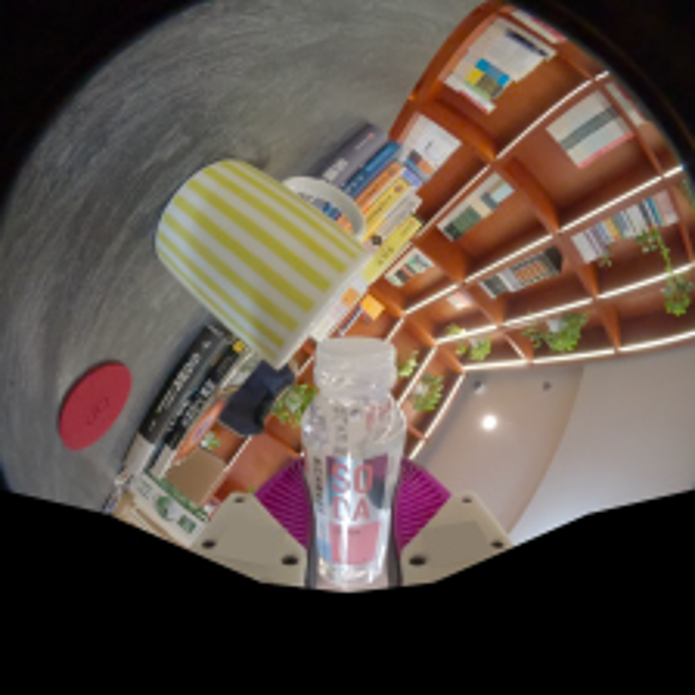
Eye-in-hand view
Along the optical axis, pixel [286, 435] lies beyond pixel [566, 318] by 100 cm.
In the depth comparison of pixel [553, 308] and pixel [228, 209], the closer one is pixel [228, 209].
The distance between the lens and pixel [224, 153] is 10 cm.
The distance from the camera to pixel [491, 243] is 147 cm.
Looking through the camera, pixel [445, 349] is about 252 cm away.
Pixel [553, 308] lies at a distance from pixel [445, 349] of about 132 cm.
